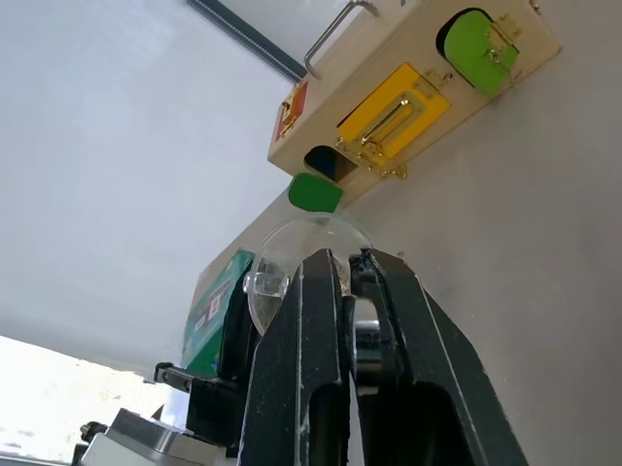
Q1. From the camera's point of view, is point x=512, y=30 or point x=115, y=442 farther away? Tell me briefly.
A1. It's point x=512, y=30.

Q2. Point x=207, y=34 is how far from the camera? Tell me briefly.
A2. Maybe 74.5 centimetres.

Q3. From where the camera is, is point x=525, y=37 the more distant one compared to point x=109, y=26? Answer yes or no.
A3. no

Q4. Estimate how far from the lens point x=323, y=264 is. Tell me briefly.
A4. Looks like 8.1 centimetres.

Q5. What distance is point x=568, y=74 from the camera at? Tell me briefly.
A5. Point x=568, y=74 sits about 32.9 centimetres away.

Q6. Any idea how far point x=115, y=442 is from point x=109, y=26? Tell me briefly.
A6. That's roughly 81.8 centimetres.

